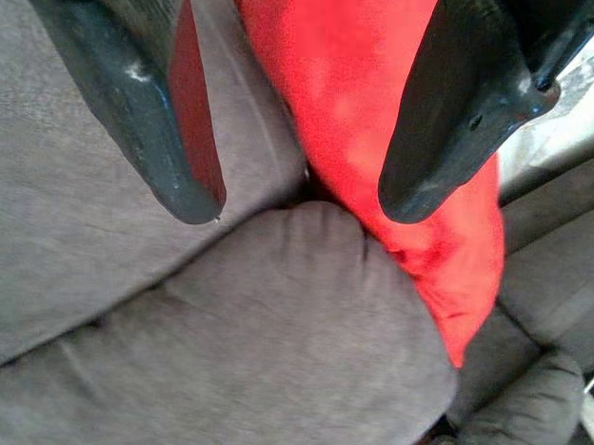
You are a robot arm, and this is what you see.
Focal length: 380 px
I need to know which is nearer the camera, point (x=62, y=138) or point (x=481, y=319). It's point (x=62, y=138).
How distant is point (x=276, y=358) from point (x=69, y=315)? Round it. Around 15 cm, point to point.
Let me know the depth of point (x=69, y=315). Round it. Roughly 27 cm from the viewpoint.
